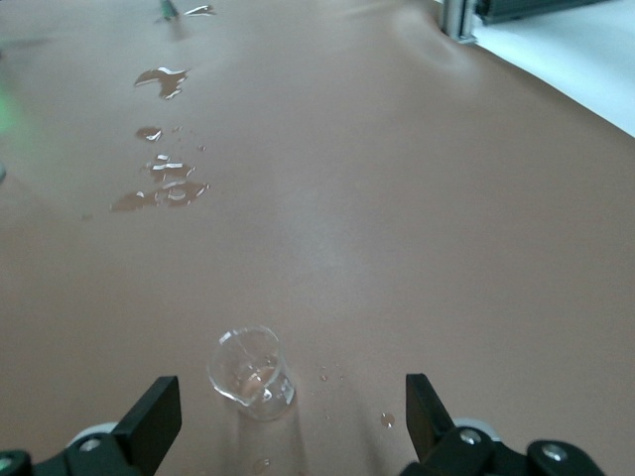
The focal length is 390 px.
[request] From the camera, how far is pixel x=242, y=330?
[reply] The estimated depth of pixel x=242, y=330 from the camera is 341mm.
[request] What's the distance to pixel x=397, y=322 from the camera position?
[reply] The range from the camera to pixel x=397, y=322 is 325mm.
[request] Tell me the distance from the viewpoint to pixel x=358, y=318.
[reply] The range from the camera to pixel x=358, y=318 is 333mm.
[request] Say how far pixel x=439, y=72 is from pixel x=397, y=322.
[reply] Pixel x=439, y=72 and pixel x=397, y=322 sit about 427mm from each other.
[request] How far does the camera sit from pixel x=294, y=88?
[reply] From where the picture was taken, pixel x=294, y=88 is about 615mm away.
[request] Which is the far one, pixel x=439, y=72 or pixel x=164, y=79?
[reply] Of pixel x=439, y=72 and pixel x=164, y=79, the one sitting further away is pixel x=164, y=79.
[request] Tell me the distance from the viewpoint to pixel x=569, y=25.
[reply] Pixel x=569, y=25 is at a depth of 643mm.
